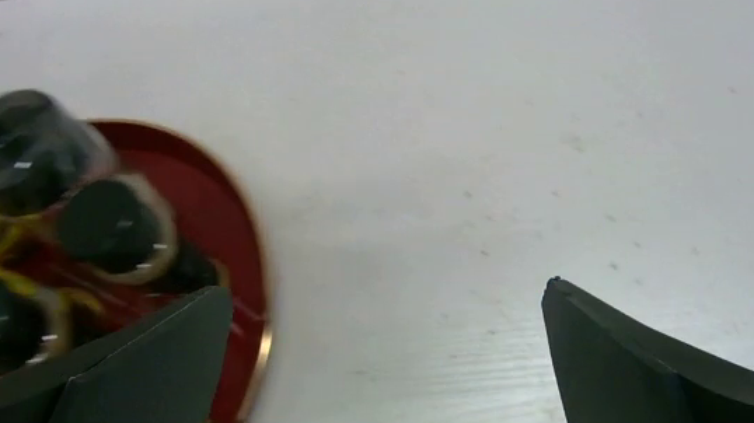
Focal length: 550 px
Find the true width of the black lid at (107, 227). (Unit: m) Just the number.

0.041

Can you tell how far the black lid at (107, 227) is from the camera (m)? Just the number.

0.238

